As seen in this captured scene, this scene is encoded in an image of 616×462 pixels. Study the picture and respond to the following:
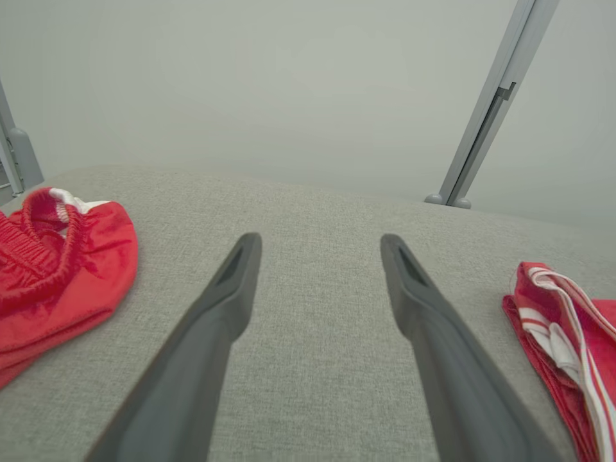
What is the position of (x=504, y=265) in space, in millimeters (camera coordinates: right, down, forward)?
(200, 35, 305)

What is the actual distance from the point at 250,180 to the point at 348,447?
0.319m

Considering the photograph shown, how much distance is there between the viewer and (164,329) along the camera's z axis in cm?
21.4

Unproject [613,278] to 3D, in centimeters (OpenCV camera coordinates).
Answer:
(33.1, 5.3, 31.0)

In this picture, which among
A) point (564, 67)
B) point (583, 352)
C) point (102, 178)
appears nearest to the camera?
point (583, 352)

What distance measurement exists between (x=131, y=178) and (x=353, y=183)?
1.489ft

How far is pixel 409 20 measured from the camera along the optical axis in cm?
51.8

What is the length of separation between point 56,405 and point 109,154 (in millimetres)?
696

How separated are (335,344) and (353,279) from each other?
66 millimetres

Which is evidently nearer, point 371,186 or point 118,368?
point 118,368

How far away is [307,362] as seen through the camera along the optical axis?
203 millimetres

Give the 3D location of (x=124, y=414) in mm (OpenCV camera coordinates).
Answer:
(-32, 33, 57)

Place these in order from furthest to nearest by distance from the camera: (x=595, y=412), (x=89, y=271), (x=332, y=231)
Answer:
(x=332, y=231), (x=89, y=271), (x=595, y=412)

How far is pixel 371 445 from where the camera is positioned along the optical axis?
16.9cm

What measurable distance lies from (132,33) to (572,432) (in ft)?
2.610

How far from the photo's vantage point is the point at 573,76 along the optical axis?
53.2 cm

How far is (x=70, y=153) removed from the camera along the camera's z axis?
2.428ft

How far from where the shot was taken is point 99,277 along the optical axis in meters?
0.230

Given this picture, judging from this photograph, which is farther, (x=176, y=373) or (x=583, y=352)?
(x=583, y=352)

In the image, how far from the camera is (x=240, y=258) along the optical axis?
9.2 cm

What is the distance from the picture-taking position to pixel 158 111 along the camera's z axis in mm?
660

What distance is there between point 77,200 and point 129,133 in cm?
51.0
